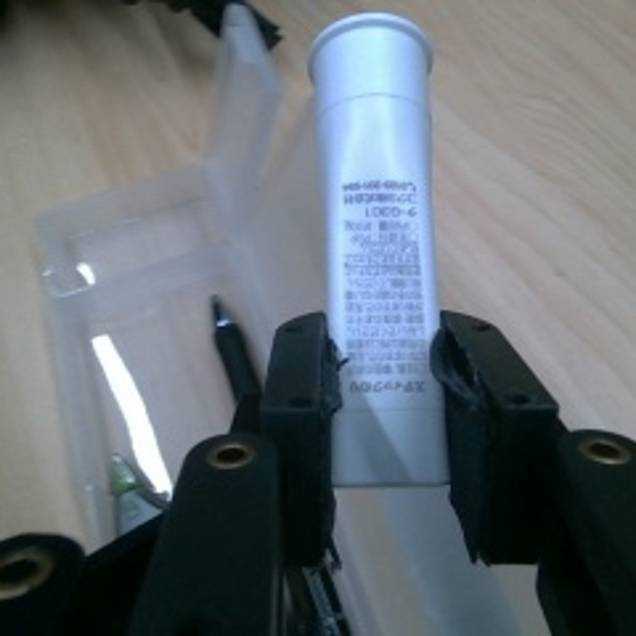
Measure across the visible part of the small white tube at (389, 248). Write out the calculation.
Physical size: about 1.9 cm
Edges: (328, 251), (432, 247)
Size in pixels = sqrt((432 - 328)^2 + (251 - 247)^2) = 104 px
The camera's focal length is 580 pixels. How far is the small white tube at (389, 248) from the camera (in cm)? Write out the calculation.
Depth = focal length * physical size / size in pixels = 580 * 1.9 / 104 = 10.6 cm
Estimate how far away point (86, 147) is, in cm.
27.0
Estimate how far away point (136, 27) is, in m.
0.304
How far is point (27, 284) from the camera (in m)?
0.241
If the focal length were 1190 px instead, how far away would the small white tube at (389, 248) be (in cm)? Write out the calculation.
Depth = focal length * physical size / size in pixels = 1190 * 1.9 / 104 = 21.7 cm
